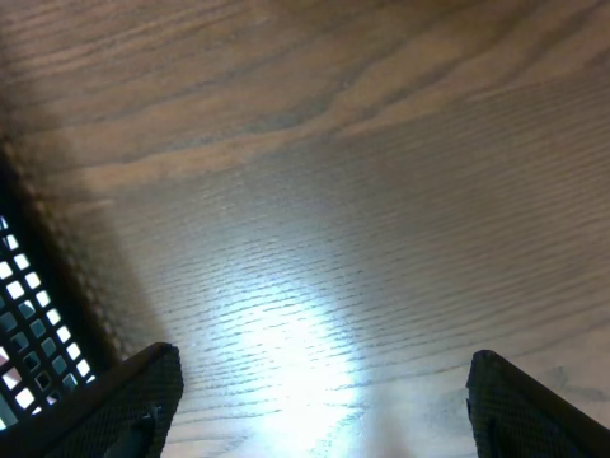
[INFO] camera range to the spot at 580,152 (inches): 9.0
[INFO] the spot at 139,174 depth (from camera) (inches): 9.8
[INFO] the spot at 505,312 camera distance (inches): 10.1
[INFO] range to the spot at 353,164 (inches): 9.4
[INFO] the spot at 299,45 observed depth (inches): 8.8
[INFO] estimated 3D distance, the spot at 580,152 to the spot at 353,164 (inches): 5.1
